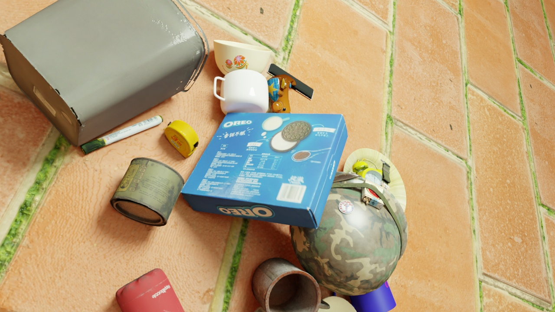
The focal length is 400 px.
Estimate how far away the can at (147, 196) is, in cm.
61.7
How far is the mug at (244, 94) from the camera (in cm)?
77.3
